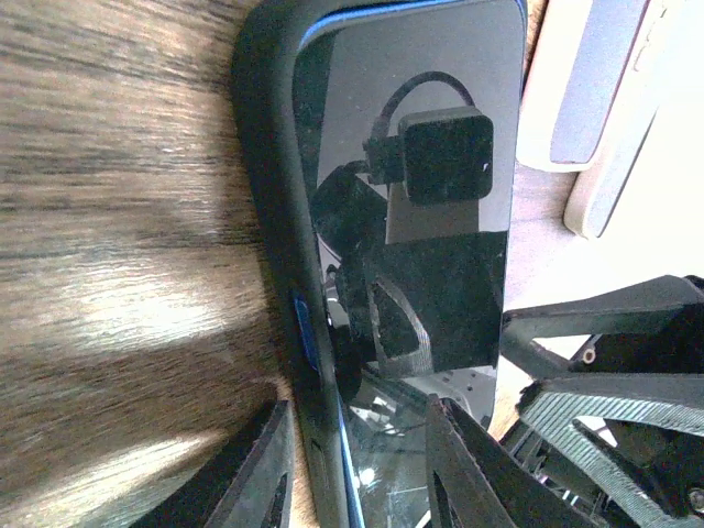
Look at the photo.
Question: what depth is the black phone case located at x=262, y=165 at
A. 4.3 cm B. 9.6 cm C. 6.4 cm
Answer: C

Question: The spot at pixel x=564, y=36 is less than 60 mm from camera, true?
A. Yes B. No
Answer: B

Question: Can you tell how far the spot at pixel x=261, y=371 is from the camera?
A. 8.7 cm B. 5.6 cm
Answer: A

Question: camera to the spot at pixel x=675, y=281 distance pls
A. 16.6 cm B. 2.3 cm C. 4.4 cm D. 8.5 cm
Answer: A

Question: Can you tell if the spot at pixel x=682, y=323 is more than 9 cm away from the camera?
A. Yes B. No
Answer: A

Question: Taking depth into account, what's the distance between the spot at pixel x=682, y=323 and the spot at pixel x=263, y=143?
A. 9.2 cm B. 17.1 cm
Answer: B

